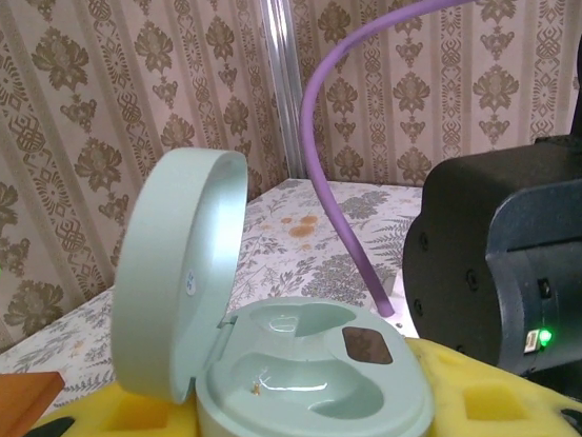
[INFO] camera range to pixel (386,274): 49.3 centimeters
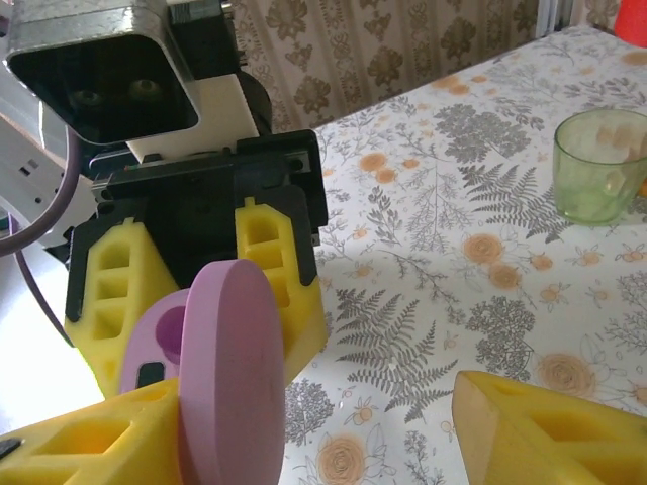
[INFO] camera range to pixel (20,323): 54.5 centimeters
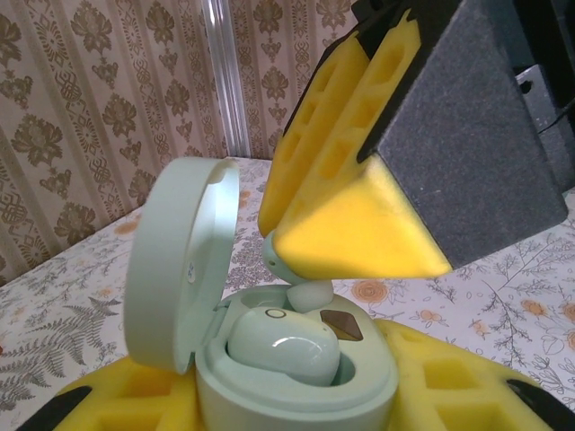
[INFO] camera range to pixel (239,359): 6.1 centimeters
